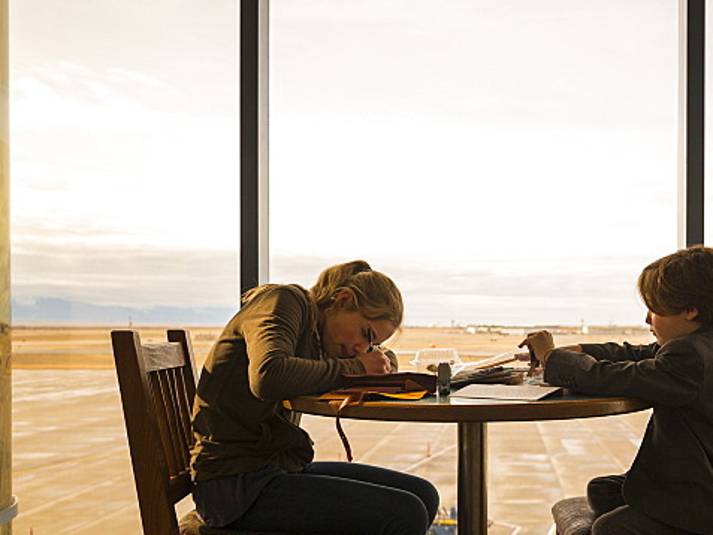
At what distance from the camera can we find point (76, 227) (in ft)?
11.9

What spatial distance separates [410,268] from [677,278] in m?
1.50

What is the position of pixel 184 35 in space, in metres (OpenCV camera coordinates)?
(-0.57, -0.78, 3.51)

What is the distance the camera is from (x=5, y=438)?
3.86 meters

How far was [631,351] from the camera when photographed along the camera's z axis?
2.29m

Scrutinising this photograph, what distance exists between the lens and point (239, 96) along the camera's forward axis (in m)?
3.37

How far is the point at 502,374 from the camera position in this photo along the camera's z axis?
7.33ft

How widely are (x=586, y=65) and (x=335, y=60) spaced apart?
34.7 inches

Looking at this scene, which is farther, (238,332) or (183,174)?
(183,174)

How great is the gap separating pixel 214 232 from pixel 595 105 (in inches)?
54.8

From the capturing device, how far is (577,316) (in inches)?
130

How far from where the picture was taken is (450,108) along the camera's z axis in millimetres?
3508

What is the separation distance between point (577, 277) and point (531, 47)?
836 millimetres

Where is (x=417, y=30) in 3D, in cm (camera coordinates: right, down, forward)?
(22, -83, 350)

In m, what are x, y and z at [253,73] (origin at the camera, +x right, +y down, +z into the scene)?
(-0.32, -0.63, 3.34)

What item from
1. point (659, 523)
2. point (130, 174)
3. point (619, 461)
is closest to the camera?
point (659, 523)

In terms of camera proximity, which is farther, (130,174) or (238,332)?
(130,174)

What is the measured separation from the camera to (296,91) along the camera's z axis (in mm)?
3480

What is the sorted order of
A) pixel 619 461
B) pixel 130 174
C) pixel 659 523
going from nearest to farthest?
pixel 659 523 < pixel 619 461 < pixel 130 174

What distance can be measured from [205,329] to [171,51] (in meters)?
0.96

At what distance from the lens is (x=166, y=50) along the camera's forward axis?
353 cm

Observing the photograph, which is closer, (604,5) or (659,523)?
(659,523)

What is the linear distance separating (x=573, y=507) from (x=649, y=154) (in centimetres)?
151
